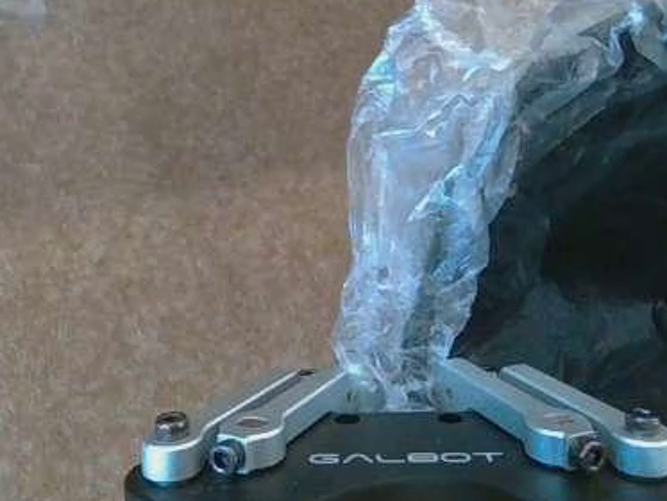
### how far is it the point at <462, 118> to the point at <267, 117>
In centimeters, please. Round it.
Just about 42 centimeters.

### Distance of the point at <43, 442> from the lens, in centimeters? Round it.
Estimated at 43 centimeters.

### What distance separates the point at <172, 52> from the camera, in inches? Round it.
About 22 inches from the camera.

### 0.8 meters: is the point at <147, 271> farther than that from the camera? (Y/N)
N.

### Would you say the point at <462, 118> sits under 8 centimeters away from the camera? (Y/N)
N.

